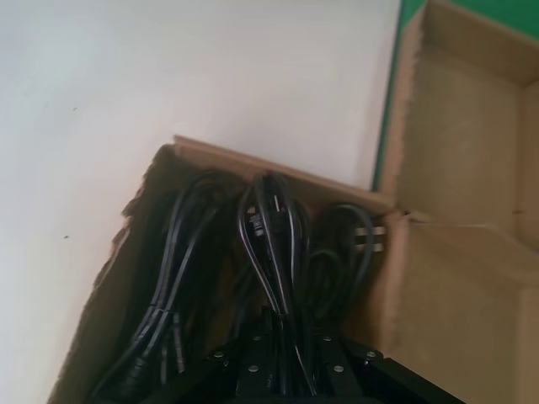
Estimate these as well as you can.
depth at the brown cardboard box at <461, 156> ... 36 centimeters
